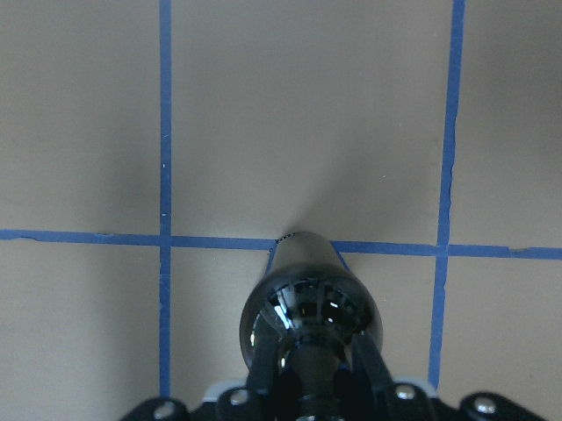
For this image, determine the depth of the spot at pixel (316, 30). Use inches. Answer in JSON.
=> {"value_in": 13.3}
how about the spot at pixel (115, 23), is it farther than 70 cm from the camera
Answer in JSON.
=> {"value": false}
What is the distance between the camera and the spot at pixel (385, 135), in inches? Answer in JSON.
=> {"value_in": 13.5}
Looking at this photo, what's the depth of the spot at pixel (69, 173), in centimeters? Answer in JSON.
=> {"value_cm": 36.6}
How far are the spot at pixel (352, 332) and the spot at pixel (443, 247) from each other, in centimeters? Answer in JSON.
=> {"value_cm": 19.8}
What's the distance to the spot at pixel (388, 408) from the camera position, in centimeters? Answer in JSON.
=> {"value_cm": 10.7}
